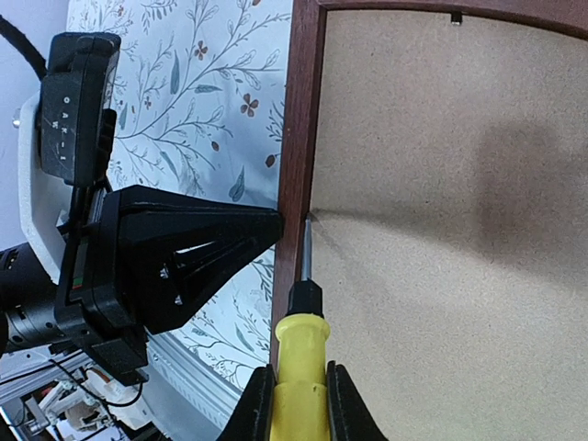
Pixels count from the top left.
I need to know: is pixel 419,333 nearer the camera than pixel 542,42 is? Format: JSON -> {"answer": false}
I need to know: is the screwdriver at 300,341 nearer the camera than pixel 324,23 is? Format: JSON -> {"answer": true}
I need to know: is pixel 340,169 nearer the camera than pixel 127,339 is? Format: JSON -> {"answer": false}
